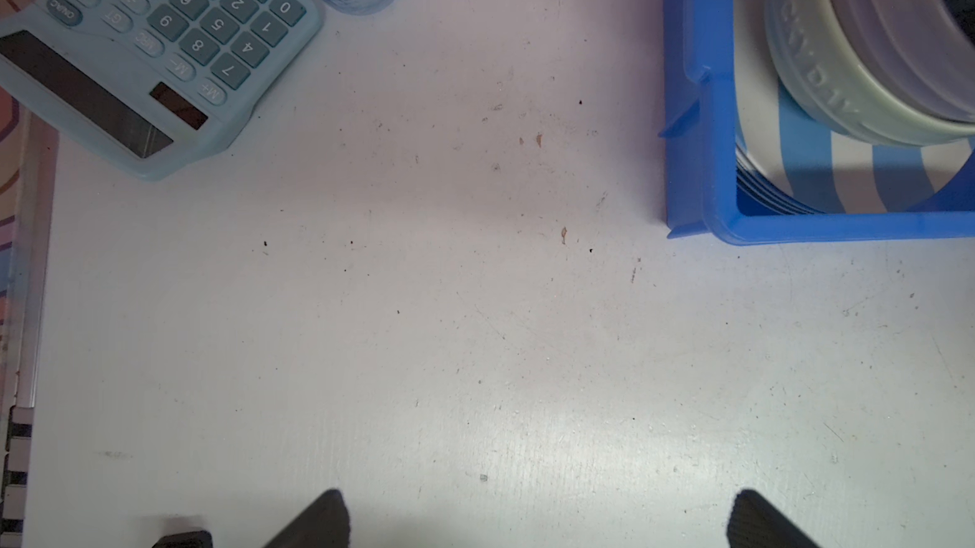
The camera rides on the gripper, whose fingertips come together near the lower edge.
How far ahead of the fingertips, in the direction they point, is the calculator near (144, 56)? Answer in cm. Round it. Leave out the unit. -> 22
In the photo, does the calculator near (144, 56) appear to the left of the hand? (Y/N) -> Y
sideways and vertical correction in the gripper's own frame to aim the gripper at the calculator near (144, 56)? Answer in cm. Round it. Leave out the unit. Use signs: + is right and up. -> [-23, 9]
